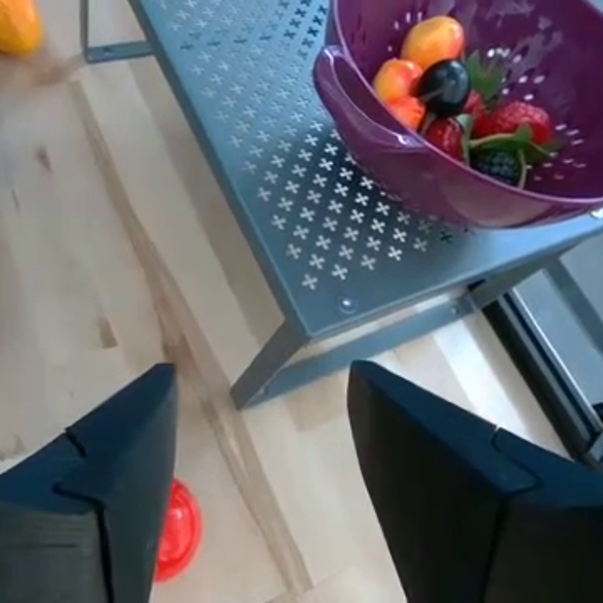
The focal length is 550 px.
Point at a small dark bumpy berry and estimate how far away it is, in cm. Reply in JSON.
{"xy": [496, 161], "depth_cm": 24.8}
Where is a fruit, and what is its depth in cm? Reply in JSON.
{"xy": [432, 44], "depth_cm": 25.8}
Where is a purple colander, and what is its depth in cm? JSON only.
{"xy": [578, 67], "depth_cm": 26.0}
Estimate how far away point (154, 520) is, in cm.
8.5
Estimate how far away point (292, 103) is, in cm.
28.5
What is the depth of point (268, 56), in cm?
29.6
